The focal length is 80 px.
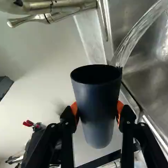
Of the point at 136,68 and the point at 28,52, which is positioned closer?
the point at 136,68

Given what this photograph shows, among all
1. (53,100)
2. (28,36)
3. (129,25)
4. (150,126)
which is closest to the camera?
(150,126)

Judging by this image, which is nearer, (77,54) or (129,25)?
(129,25)

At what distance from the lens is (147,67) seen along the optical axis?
1.022 ft

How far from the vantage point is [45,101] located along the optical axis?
2.144 ft

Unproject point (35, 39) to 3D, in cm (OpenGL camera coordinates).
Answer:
(-20.9, 19.5, -41.0)

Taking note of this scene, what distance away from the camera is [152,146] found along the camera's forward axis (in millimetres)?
78

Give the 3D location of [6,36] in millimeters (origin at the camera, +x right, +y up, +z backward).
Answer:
(-313, 193, -390)

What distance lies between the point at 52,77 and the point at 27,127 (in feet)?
2.020

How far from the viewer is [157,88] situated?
24.9cm

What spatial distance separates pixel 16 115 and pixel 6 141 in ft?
1.586

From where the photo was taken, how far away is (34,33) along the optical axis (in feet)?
1.294

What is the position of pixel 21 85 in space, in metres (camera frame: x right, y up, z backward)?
(-0.358, -0.009, -0.542)

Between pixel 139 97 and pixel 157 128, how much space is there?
3.95 inches

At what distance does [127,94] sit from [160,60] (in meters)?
0.205

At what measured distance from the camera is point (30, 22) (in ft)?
1.216

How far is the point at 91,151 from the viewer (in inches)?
14.83

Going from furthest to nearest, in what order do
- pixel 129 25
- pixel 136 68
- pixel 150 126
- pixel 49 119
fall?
1. pixel 49 119
2. pixel 136 68
3. pixel 129 25
4. pixel 150 126

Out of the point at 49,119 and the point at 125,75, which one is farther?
the point at 49,119

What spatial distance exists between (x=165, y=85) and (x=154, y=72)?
0.070 m

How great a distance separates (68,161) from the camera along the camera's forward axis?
0.265 feet

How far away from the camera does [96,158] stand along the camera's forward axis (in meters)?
0.350

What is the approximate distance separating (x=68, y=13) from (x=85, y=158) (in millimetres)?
559
